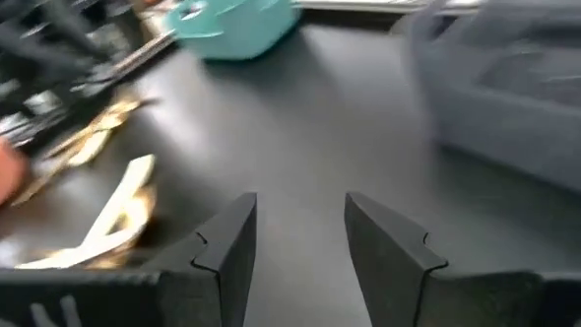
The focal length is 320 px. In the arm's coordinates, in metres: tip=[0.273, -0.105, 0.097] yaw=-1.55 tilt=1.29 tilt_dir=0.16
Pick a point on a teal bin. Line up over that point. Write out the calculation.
Teal bin: at (231, 20)
Where the gripper would land: (373, 322)
Offset right in the picture ≈ -0.073 m
Offset up in the picture ≈ 0.348 m
Picture right, in the arm's axes = (cos(yaw), sin(yaw)) = (cos(-1.55), sin(-1.55)) = (0.021, -1.000)
Picture up, in the arm's axes = (-sin(yaw), cos(yaw)) = (1.000, 0.021)
Move = offset right * picture right + offset up * picture up = -0.073 * (0.021, -1.000) + 0.348 * (1.000, 0.021) = (0.346, 0.080) m
Target = tip + move = (0.273, -0.105) + (0.346, 0.080) = (0.619, -0.025) m
Length of the move = sqrt(0.346^2 + 0.080^2) = 0.355 m
Lined up before moving (within 0.02 m)? 0.355 >= 0.02, so no
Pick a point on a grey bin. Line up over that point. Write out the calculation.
Grey bin: at (496, 66)
Where the gripper would land: (373, 322)
Offset right in the picture ≈ 0.142 m
Offset up in the picture ≈ 0.164 m
Picture right, in the arm's axes = (cos(yaw), sin(yaw)) = (cos(-1.55), sin(-1.55)) = (0.021, -1.000)
Picture up, in the arm's axes = (-sin(yaw), cos(yaw)) = (1.000, 0.021)
Move = offset right * picture right + offset up * picture up = 0.142 * (0.021, -1.000) + 0.164 * (1.000, 0.021) = (0.167, -0.139) m
Target = tip + move = (0.273, -0.105) + (0.167, -0.139) = (0.440, -0.244) m
Length of the move = sqrt(0.167^2 + (-0.139)^2) = 0.217 m
Lined up before moving (within 0.02 m)? 0.217 >= 0.02, so no
